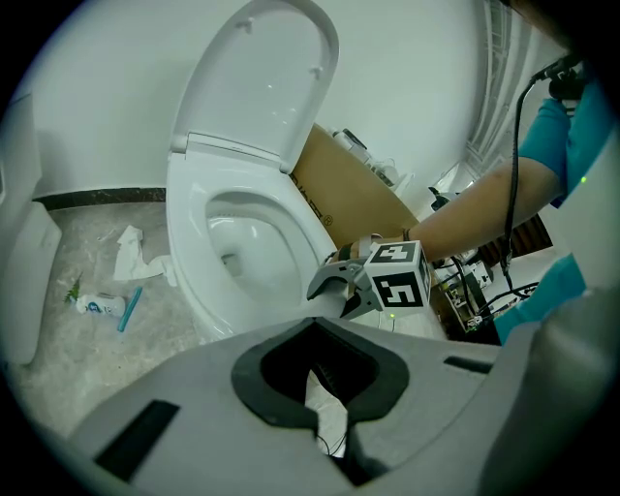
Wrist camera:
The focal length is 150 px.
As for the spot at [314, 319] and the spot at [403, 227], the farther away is the spot at [403, 227].
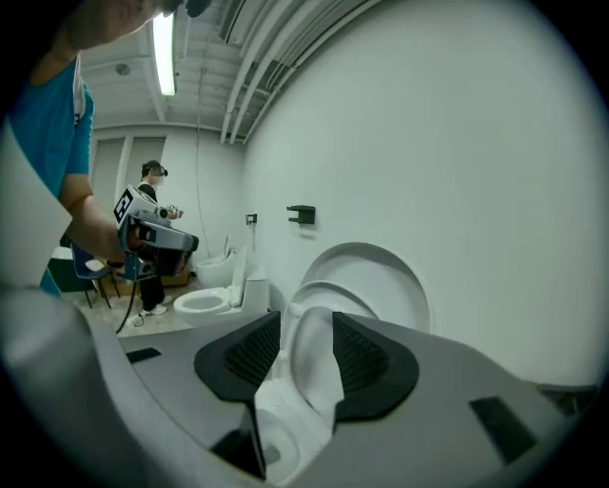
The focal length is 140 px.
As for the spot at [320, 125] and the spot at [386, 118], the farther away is the spot at [320, 125].
